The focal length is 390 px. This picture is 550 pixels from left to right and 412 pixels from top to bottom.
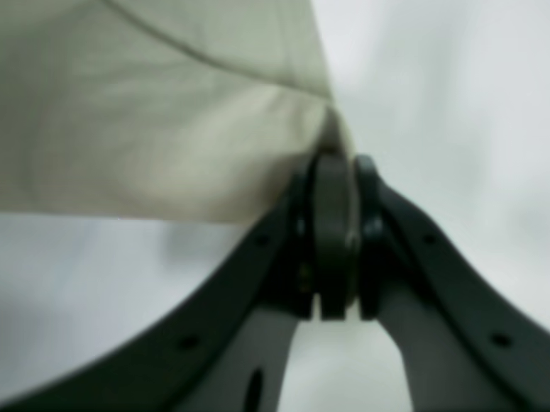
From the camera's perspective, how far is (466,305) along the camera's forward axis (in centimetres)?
6.0

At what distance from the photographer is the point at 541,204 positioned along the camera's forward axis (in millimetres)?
178

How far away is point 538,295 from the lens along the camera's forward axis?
0.177m

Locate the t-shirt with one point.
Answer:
(103, 90)

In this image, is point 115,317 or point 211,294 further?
point 115,317

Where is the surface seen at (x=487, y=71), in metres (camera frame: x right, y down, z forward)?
(0.104, -0.066, 0.175)

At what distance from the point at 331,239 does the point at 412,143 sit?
0.111 metres

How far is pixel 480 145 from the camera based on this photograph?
178 mm

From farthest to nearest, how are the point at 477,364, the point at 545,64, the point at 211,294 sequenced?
the point at 545,64, the point at 211,294, the point at 477,364

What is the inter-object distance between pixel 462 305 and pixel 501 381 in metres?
0.016

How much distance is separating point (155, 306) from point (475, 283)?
0.474 ft

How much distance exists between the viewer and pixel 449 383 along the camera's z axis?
6.1cm

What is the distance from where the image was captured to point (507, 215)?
180 mm

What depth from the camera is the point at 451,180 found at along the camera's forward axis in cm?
18.0

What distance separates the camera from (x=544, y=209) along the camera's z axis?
178 mm

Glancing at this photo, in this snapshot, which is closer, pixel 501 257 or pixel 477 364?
pixel 477 364

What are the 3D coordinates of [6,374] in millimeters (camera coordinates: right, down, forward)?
(-109, 70, 183)
